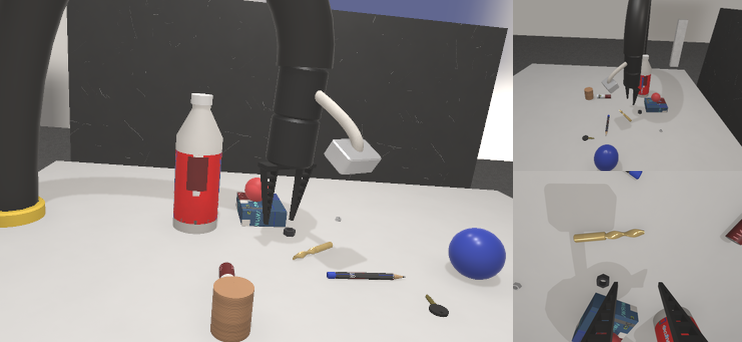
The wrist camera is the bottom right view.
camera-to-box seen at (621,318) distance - 177 mm
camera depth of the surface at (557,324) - 220 mm
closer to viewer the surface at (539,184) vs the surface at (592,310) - The surface at (539,184)
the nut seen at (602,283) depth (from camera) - 175 mm
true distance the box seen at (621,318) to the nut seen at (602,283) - 57 mm
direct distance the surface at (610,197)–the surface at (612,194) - 4 mm
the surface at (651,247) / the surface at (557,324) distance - 207 mm
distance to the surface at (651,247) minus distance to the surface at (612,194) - 29 mm
